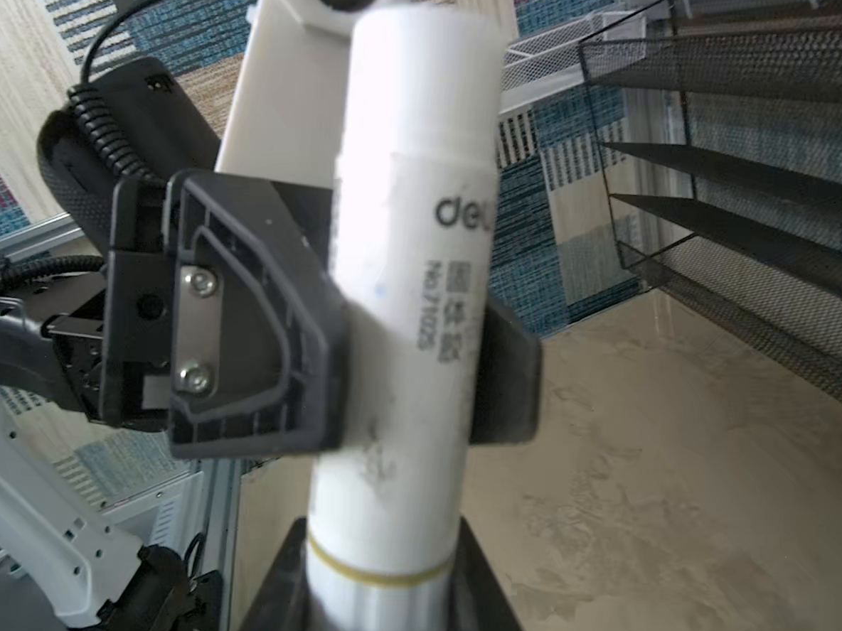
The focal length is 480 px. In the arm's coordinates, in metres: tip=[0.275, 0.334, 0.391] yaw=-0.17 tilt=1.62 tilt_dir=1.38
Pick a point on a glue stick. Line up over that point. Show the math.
Glue stick: at (413, 209)
Spot straight below the gripper: (373, 549)
Gap right in the picture ≈ 0.024 m
Gap up in the picture ≈ -0.004 m
Picture right, in the arm's axes = (cos(yaw), sin(yaw)) = (cos(-0.17), sin(-0.17)) = (0.986, -0.169)
Picture up, in the arm's axes = (-sin(yaw), cos(yaw)) = (0.169, 0.986)
Move = gap right × picture right + gap up × picture up = 0.024 × (0.986, -0.169) + (-0.004) × (0.169, 0.986) = (0.023, -0.008) m
Goal = tip + move = (0.275, 0.334) + (0.023, -0.008) = (0.298, 0.326) m
Length of the move = √(0.023² + (-0.008)²) = 0.024 m
Lined up before the move (within 0.02 m)? 0.024 ≥ 0.02, so no
